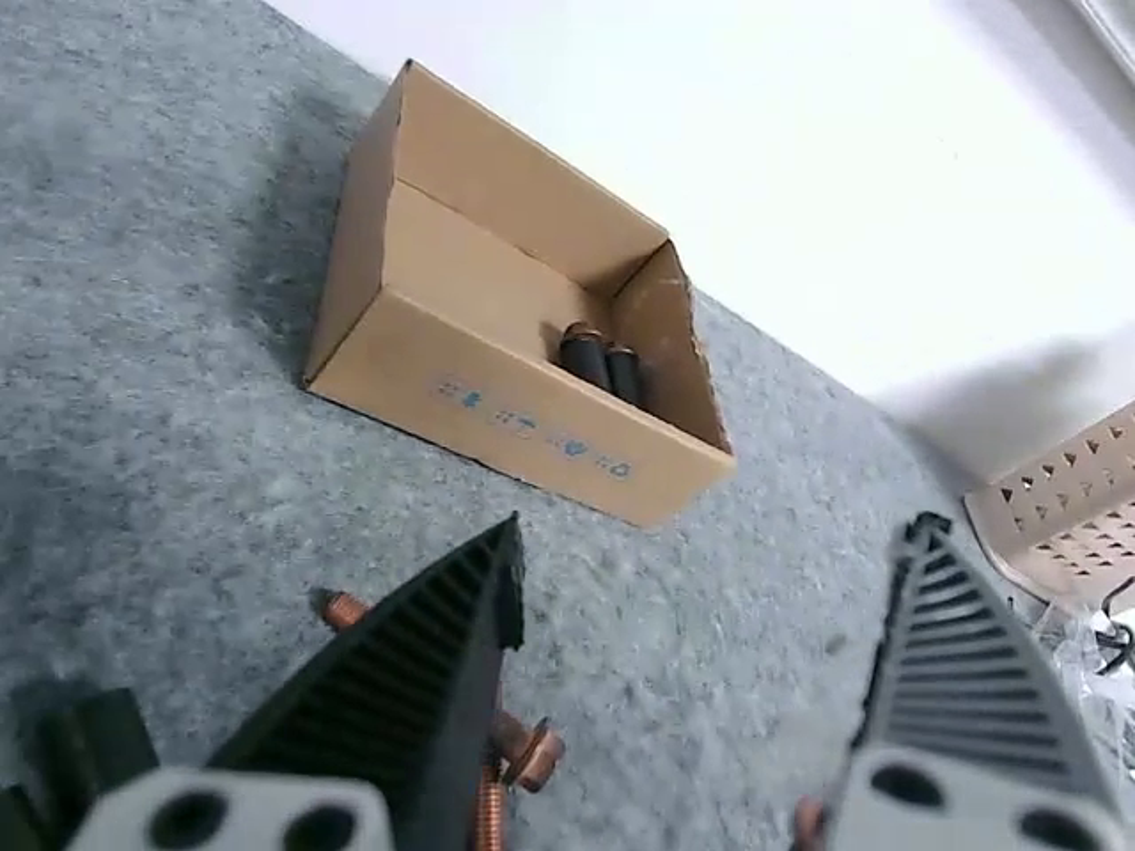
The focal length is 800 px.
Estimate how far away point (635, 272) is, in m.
0.41
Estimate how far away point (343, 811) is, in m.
0.07
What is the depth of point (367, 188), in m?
0.29
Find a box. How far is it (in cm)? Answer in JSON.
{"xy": [513, 364], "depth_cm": 25.1}
